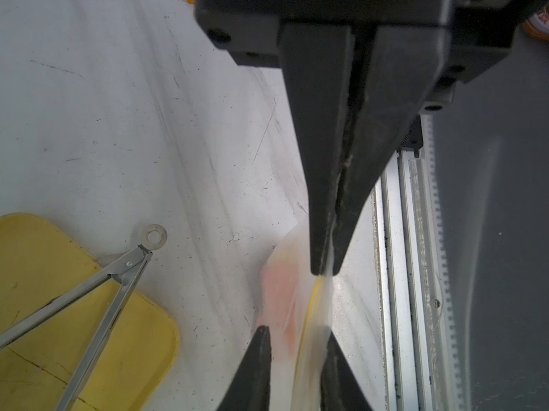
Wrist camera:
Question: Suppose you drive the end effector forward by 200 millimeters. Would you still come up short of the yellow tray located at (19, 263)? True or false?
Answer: false

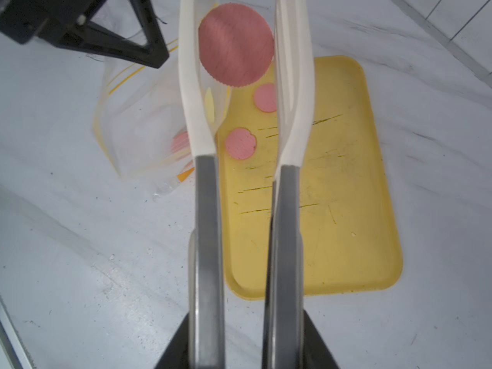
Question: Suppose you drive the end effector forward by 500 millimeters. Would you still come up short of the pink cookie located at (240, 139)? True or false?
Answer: false

